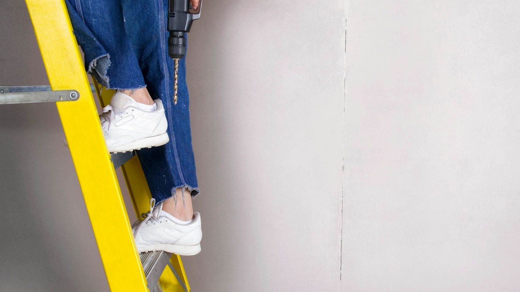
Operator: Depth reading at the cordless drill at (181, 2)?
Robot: 37.6 in
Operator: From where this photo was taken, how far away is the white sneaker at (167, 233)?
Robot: 41.1 in
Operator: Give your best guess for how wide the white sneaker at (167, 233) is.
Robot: 3.2 in
